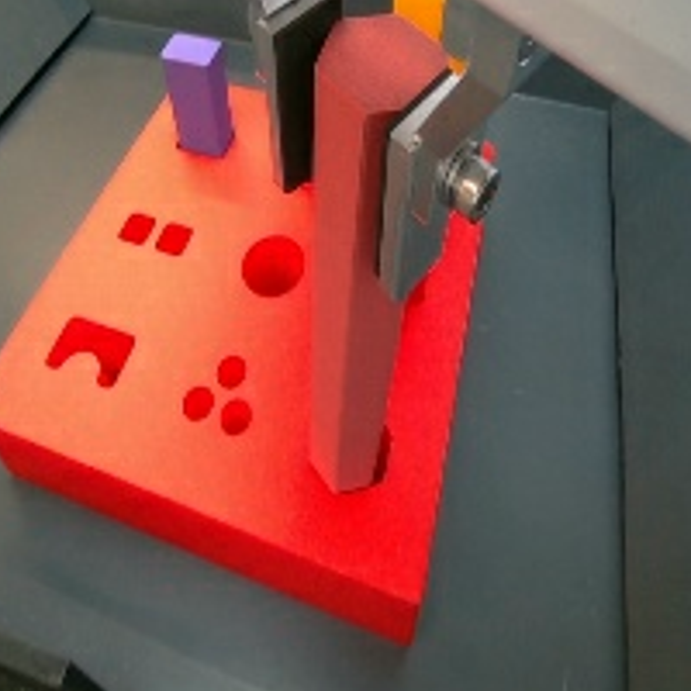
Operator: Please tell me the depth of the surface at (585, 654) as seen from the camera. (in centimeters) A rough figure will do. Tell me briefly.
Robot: About 26 cm.
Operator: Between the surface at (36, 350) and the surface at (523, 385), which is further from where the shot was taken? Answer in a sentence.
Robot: The surface at (523, 385) is further.
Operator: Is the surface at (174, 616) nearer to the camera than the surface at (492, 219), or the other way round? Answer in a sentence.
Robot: That's the surface at (174, 616).
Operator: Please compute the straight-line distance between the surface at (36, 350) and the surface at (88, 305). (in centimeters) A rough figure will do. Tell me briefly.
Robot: About 3 cm.
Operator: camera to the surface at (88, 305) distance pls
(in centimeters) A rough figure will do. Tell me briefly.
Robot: Approximately 29 cm.
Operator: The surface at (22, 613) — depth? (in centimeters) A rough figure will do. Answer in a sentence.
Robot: I'd estimate 26 cm.
